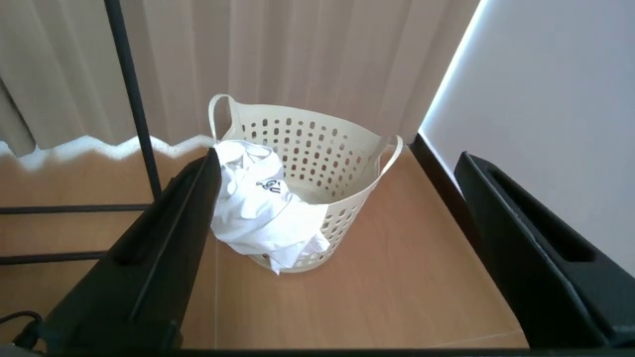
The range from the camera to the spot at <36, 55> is 0.90 meters.
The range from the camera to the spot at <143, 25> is 0.89 meters.
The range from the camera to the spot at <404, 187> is 1.26 meters.
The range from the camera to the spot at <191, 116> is 1.15 meters.
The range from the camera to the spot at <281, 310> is 0.82 meters.
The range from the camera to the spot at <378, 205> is 1.16 meters.
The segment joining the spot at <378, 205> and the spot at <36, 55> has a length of 1.14 meters.
